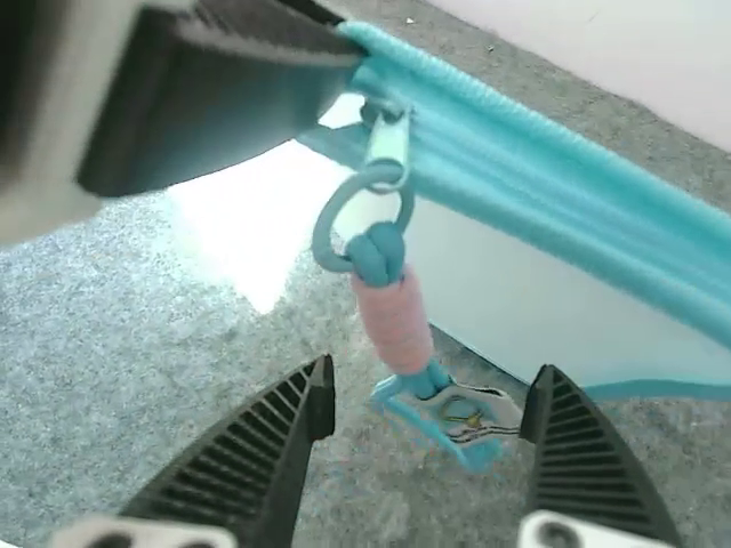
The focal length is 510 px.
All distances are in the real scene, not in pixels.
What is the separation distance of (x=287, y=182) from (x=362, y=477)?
0.703ft

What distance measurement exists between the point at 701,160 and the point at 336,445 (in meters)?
0.337

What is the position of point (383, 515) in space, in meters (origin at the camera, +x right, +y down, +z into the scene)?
(0.004, 0.112, 0.241)

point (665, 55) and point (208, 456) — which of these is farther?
point (665, 55)

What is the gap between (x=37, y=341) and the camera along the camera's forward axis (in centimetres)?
30.5

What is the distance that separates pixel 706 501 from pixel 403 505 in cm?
14.0

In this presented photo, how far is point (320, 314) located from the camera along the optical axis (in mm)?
306

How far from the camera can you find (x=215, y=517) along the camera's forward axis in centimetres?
8.0

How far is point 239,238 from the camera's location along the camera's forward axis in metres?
0.343

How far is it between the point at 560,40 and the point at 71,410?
0.462 meters

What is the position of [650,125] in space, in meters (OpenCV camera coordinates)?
(0.219, -0.120, 0.412)

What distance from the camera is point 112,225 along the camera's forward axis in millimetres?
355

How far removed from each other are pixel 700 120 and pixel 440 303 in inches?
10.42

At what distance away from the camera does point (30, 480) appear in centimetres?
25.9

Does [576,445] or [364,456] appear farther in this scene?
[364,456]

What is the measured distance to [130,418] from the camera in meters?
0.275

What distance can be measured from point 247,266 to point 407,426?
0.144 m

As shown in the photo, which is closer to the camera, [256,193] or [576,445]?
[576,445]

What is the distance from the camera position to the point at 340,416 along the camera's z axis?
26.9 centimetres

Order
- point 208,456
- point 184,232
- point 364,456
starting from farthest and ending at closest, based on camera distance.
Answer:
point 184,232 > point 364,456 > point 208,456

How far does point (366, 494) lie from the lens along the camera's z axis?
0.246m

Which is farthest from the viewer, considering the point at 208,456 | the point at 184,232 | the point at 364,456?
the point at 184,232

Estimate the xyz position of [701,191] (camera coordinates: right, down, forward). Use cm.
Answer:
(23.2, -6.0, 36.8)
